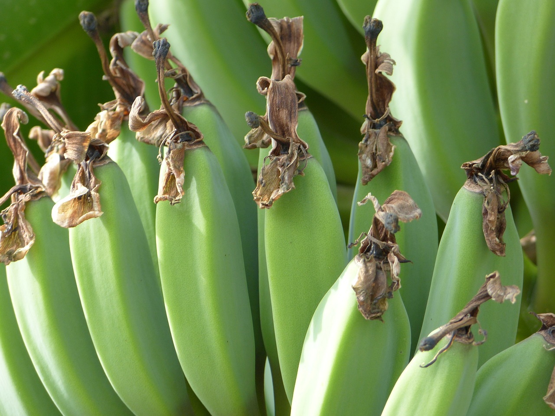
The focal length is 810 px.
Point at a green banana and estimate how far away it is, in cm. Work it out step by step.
Position in the image: (392, 180)
Edges: (365, 18), (416, 342)
Span in pixels = √((416 − 365)² + (342 − 18)²) = 328 px
Real span ≈ 13.7 cm
Distance from the camera = focal length × real span / span in pixels = 810 × 13.7 / 328 = 33.8 cm
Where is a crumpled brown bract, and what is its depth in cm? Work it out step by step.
Position in the image: (377, 107)
Edges: (375, 176), (377, 19)
Span in pixels = √((377 − 375)² + (176 − 19)²) = 157 px
Real span ≈ 6.5 cm
Distance from the camera = focal length × real span / span in pixels = 810 × 6.5 / 157 = 33.5 cm
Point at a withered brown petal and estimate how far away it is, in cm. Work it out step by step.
Position in the image: (79, 201)
Edges: (63, 227), (93, 174)
Span in pixels = √((93 − 63)² + (227 − 174)²) = 61 px
Real span ≈ 2.3 cm
Distance from the camera = focal length × real span / span in pixels = 810 × 2.3 / 61 = 30.5 cm
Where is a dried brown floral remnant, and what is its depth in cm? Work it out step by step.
Position in the image: (168, 132)
Edges: (158, 39), (176, 202)
Span in pixels = √((176 − 158)² + (202 − 39)²) = 164 px
Real span ≈ 6.4 cm
Distance from the camera = focal length × real span / span in pixels = 810 × 6.4 / 164 = 31.6 cm
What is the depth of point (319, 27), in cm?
44.9
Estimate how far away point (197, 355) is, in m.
0.316
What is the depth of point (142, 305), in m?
0.327
